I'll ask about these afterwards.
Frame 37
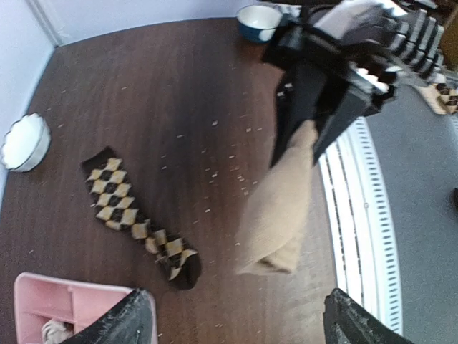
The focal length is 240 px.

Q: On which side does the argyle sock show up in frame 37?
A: left
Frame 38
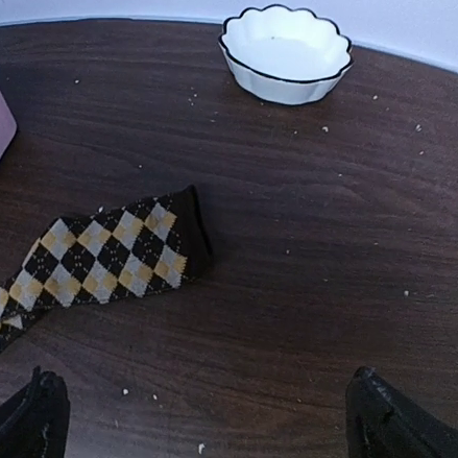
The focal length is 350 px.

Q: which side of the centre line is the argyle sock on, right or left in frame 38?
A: left
